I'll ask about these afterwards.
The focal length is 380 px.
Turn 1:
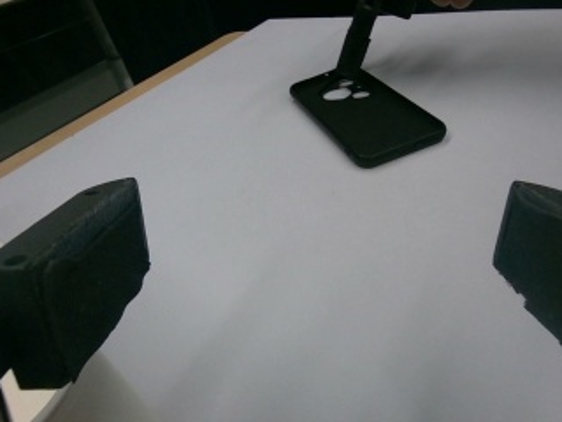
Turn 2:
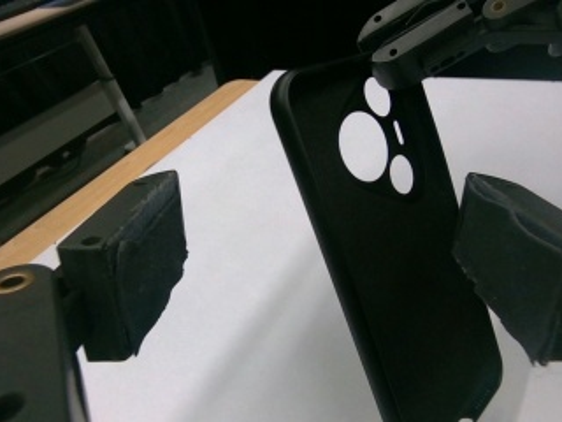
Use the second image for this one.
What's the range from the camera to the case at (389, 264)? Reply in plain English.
The camera sees the case at (389, 264) at a depth of 142 mm.
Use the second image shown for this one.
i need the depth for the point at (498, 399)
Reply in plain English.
The z-distance from the camera to the point at (498, 399) is 197 mm.
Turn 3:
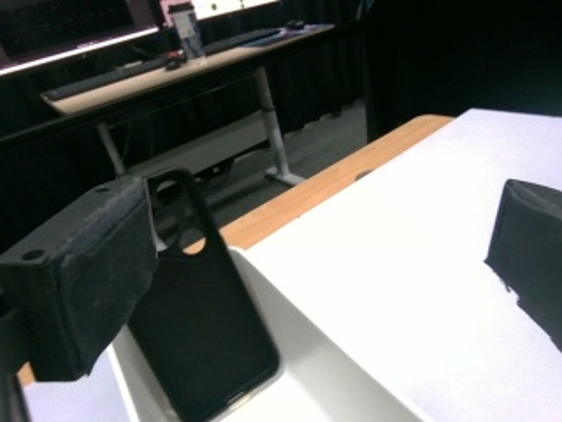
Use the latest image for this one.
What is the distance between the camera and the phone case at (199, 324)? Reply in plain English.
The camera sees the phone case at (199, 324) at a depth of 261 mm.
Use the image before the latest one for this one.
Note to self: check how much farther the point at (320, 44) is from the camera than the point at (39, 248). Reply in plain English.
Along the optical axis, the point at (320, 44) is offset behind the point at (39, 248) by 957 mm.
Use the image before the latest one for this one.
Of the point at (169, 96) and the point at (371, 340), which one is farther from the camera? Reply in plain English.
Between the point at (371, 340) and the point at (169, 96), the one lying at greater depth is the point at (169, 96).
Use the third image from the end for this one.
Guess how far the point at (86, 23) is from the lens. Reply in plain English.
The depth of the point at (86, 23) is 1814 mm.
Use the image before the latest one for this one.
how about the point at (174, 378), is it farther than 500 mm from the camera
no
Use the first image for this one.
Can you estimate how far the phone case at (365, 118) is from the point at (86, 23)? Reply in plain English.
Between the point at (86, 23) and the phone case at (365, 118), the distance is 1945 mm.
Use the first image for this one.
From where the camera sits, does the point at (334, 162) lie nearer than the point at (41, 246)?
no
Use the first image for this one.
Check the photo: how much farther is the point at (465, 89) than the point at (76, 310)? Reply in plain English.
Subtracting the depth of the point at (76, 310) from that of the point at (465, 89) gives 283 mm.
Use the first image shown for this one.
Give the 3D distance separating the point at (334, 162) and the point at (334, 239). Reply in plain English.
Taking depth into account, the point at (334, 162) and the point at (334, 239) are 87 mm apart.
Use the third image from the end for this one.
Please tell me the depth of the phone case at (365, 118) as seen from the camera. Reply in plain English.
In camera coordinates, the phone case at (365, 118) has a depth of 340 mm.
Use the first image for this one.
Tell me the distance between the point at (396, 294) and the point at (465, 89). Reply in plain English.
From the point at (396, 294) to the point at (465, 89) it is 248 mm.
